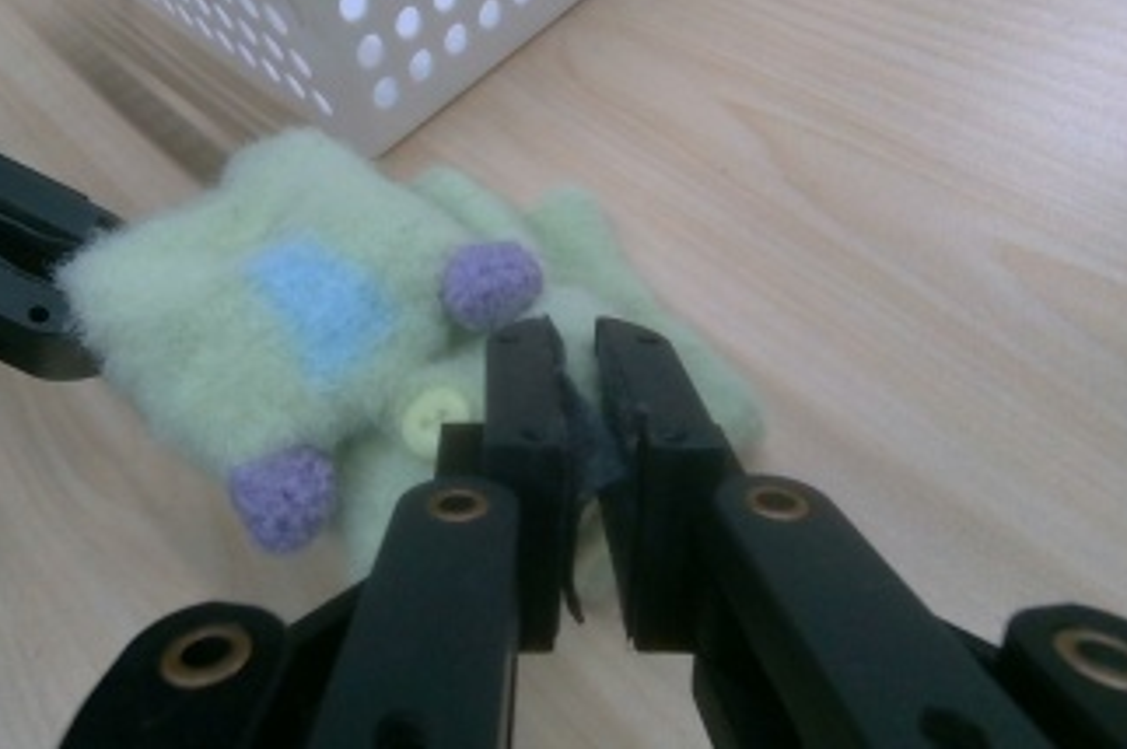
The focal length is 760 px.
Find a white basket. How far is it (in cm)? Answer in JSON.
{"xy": [362, 5], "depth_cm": 20.9}
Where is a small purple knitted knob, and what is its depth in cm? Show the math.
Pixel: (491, 271)
Edges: (454, 317), (523, 248)
Size in the image = √((523 - 454)² + (317 - 248)²) = 98 px
True size ≈ 1.3 cm
Depth = focal length · true size / size in the image = 760 · 1.3 / 98 = 10.1 cm
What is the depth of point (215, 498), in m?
0.194
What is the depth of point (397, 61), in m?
0.229
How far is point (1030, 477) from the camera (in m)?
0.159
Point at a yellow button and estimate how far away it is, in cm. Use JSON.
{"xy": [442, 407], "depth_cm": 9.3}
